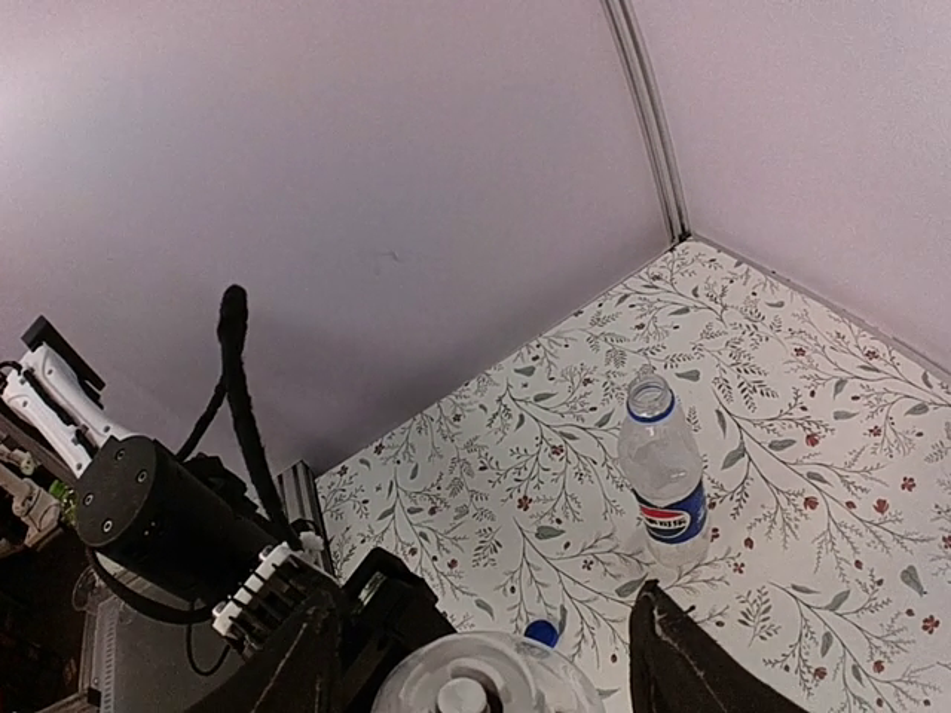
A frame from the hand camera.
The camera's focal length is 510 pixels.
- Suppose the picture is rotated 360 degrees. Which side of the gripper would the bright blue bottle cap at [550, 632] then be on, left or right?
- Right
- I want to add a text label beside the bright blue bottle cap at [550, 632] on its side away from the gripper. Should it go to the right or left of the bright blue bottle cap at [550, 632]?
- Right
